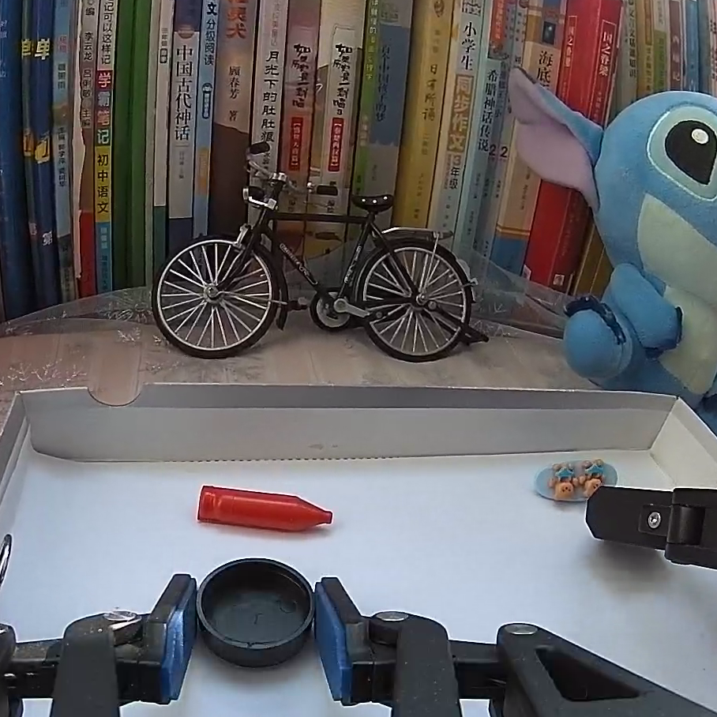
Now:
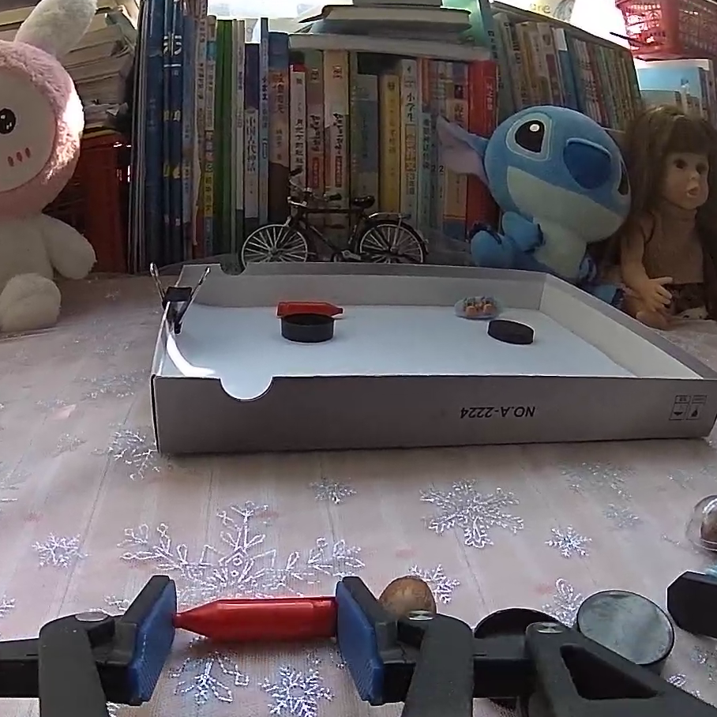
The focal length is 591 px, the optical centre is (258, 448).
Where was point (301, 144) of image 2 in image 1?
[273, 94]
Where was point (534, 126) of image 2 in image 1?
[698, 133]
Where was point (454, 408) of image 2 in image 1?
out of view
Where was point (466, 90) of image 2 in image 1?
[560, 32]
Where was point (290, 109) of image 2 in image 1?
[257, 32]
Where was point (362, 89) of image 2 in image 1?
[388, 7]
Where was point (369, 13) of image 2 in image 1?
out of view
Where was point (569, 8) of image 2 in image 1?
out of view
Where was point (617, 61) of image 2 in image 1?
out of view
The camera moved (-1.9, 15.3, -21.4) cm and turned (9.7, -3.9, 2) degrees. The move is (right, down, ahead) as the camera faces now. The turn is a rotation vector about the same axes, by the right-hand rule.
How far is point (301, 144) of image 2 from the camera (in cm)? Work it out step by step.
Match in image 1: (273, 94)
Lens distortion: too large to triangulate
Depth ≈ 52.0 cm
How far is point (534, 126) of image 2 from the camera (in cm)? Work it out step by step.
Match in image 1: (698, 133)
Lens distortion: too large to triangulate
Depth ≈ 41.5 cm
